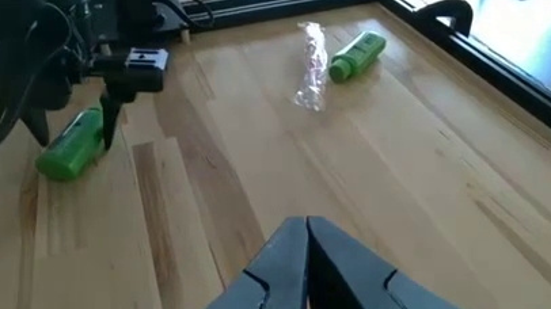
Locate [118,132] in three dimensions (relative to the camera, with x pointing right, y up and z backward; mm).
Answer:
(-163, 23, -455)

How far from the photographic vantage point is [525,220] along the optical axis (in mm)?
362

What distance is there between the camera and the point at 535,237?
34.8cm

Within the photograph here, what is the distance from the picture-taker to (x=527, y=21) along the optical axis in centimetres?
258.0

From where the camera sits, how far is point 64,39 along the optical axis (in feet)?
1.022

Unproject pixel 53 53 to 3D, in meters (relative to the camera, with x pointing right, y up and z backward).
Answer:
(-0.158, 0.072, -0.308)

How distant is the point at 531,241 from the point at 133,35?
517mm

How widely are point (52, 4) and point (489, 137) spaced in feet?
1.343

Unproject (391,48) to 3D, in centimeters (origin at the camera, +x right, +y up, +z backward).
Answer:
(15.3, 14.1, -58.4)

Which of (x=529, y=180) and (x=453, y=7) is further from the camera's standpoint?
(x=453, y=7)

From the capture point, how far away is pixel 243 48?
589 millimetres

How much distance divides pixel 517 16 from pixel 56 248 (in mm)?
2945

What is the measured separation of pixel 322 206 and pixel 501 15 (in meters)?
2.779

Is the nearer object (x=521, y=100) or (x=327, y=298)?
(x=327, y=298)

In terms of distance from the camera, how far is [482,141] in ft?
1.434

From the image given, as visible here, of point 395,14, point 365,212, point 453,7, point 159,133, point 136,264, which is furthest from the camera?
point 395,14

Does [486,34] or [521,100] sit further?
[486,34]

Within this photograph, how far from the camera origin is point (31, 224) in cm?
36.3

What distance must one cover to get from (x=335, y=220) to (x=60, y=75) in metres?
0.239

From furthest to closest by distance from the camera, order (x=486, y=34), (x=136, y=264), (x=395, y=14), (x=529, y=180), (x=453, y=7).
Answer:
1. (x=486, y=34)
2. (x=395, y=14)
3. (x=453, y=7)
4. (x=529, y=180)
5. (x=136, y=264)

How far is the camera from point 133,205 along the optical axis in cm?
38.0

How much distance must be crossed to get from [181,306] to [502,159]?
32.0 centimetres

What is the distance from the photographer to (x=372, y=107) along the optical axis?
0.484 m
